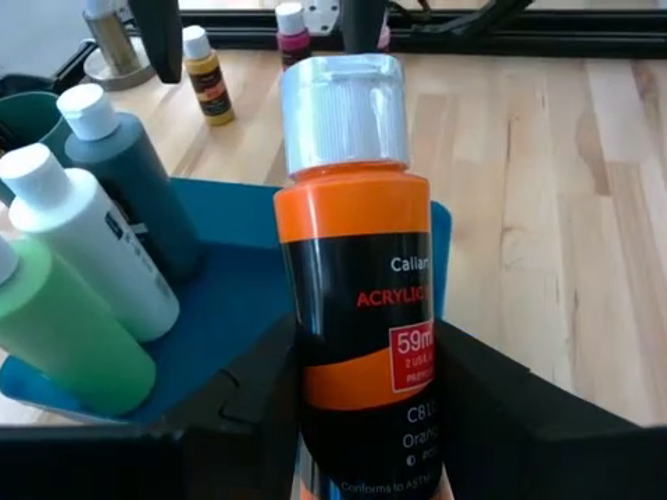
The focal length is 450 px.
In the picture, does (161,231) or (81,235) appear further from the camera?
(161,231)

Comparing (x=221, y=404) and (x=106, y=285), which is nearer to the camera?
(x=221, y=404)

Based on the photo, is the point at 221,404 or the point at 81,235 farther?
the point at 81,235

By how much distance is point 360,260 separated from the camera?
0.08m

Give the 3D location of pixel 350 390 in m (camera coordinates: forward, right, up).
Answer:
(0.084, 0.003, -0.027)

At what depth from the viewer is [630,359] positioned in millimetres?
299

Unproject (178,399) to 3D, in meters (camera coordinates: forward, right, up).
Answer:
(0.309, -0.108, -0.104)

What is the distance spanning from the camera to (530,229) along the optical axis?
0.37 metres

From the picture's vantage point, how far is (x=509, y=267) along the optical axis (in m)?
0.35

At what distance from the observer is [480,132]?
453 mm

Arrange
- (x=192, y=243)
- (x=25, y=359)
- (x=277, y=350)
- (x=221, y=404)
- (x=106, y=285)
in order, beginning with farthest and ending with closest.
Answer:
(x=192, y=243)
(x=106, y=285)
(x=25, y=359)
(x=277, y=350)
(x=221, y=404)

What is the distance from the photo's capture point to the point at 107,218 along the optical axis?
0.26 meters

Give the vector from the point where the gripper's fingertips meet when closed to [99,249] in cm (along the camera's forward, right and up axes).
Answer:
(14.7, -14.3, 2.0)

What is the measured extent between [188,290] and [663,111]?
1.577 ft

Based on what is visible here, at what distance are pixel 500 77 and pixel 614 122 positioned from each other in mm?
128

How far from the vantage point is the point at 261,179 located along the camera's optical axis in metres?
0.44

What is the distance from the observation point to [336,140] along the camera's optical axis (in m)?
0.09

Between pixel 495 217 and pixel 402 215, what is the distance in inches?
12.80

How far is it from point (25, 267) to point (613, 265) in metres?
0.38

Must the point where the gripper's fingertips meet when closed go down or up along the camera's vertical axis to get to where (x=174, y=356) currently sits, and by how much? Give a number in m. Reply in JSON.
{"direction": "down", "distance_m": 0.059}

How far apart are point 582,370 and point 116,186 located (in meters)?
0.32

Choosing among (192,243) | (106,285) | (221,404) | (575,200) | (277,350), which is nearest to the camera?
(221,404)

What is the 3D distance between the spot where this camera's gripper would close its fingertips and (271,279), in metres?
0.26

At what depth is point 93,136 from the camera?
0.26m

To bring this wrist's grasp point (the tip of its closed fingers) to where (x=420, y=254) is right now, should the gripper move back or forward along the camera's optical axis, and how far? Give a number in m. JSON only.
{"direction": "back", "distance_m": 0.022}

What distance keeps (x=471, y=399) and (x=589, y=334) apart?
0.28m

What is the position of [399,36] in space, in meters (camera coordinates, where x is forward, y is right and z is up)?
(0.546, 0.079, 0.258)
